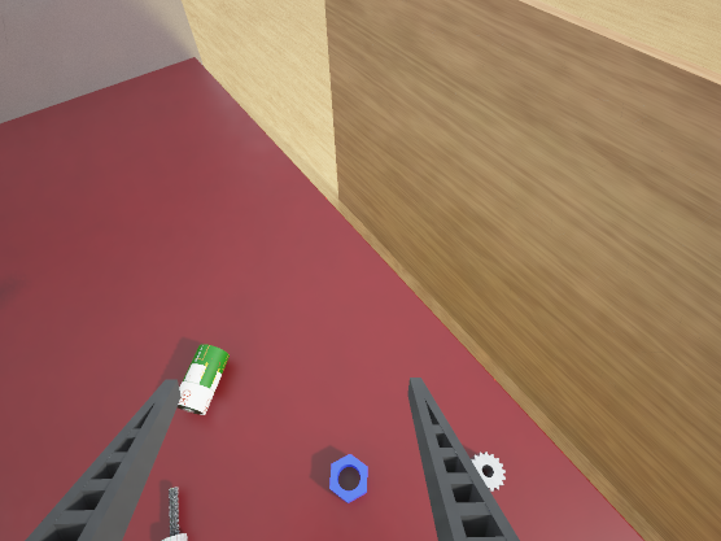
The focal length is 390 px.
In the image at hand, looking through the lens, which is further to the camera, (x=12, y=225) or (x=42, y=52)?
(x=42, y=52)

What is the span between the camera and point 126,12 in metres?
0.65

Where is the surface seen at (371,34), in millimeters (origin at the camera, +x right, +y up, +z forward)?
(23, 503, 803)

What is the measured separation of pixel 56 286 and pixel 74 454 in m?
0.22

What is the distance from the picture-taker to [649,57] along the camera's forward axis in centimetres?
44.1

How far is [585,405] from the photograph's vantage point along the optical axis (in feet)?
2.81

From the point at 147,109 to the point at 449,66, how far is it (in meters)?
0.55

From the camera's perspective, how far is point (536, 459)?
366 mm

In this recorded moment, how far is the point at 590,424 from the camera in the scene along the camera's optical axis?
87.8 cm

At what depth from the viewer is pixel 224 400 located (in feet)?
1.29

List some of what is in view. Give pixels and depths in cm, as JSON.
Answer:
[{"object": "bolt", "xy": [174, 524], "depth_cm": 32.6}, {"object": "gear", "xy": [490, 470], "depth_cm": 34.7}, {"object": "nut", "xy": [336, 471], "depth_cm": 34.4}, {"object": "battery", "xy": [202, 379], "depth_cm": 37.4}]

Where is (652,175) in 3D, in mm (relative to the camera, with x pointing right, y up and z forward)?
(372, 122, 504)

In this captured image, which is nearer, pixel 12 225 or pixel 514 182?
pixel 12 225

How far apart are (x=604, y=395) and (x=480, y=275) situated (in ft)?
1.10

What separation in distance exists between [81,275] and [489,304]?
0.83m

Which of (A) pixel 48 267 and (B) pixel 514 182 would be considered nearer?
(A) pixel 48 267

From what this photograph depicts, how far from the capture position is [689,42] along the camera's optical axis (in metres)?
2.02

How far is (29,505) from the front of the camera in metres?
0.34
